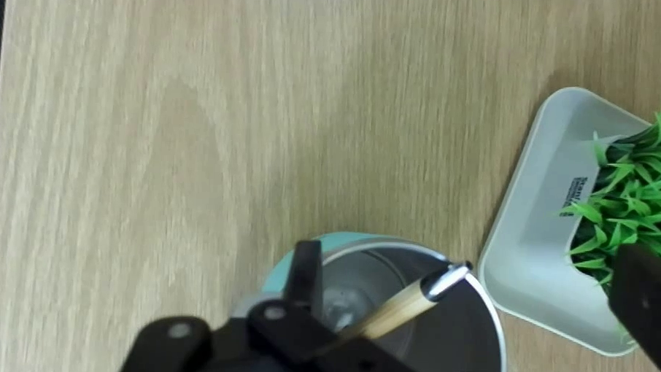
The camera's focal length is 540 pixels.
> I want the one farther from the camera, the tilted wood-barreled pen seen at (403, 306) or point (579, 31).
point (579, 31)
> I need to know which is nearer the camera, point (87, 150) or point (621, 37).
point (87, 150)
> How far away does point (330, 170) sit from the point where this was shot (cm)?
28.8 cm
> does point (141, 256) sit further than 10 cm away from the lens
yep
